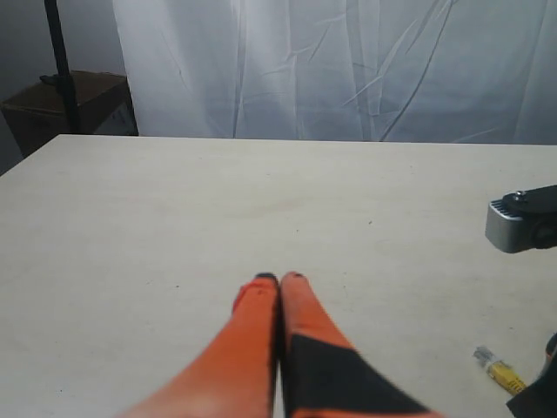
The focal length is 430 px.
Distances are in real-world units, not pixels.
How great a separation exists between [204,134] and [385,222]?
46.0 centimetres

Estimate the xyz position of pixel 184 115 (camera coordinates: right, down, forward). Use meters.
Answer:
(-0.176, -0.142, 0.819)

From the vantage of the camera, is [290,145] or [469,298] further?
[290,145]

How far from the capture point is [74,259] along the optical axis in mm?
438

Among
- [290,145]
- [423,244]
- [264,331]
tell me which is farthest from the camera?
[290,145]

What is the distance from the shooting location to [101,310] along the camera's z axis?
1.243 feet

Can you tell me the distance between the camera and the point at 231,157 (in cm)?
64.9

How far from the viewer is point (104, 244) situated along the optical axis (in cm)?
46.1

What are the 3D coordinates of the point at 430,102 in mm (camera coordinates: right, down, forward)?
(285, -163, 802)

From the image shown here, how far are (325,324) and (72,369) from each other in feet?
1.011

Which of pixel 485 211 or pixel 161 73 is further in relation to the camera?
pixel 161 73

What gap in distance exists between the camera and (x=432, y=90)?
2.593 ft

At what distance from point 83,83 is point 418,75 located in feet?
2.258

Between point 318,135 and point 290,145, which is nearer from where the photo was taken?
point 290,145

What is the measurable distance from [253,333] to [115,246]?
1.344 feet

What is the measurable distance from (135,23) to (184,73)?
11.2 cm

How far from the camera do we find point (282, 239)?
0.466 metres

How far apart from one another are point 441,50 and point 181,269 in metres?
0.599

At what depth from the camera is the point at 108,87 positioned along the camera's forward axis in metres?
0.910

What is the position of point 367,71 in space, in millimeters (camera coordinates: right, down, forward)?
(165, -215, 784)

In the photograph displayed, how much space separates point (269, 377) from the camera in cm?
7.1

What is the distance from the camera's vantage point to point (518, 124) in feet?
2.645

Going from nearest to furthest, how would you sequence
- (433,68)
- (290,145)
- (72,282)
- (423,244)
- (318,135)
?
(72,282), (423,244), (290,145), (433,68), (318,135)
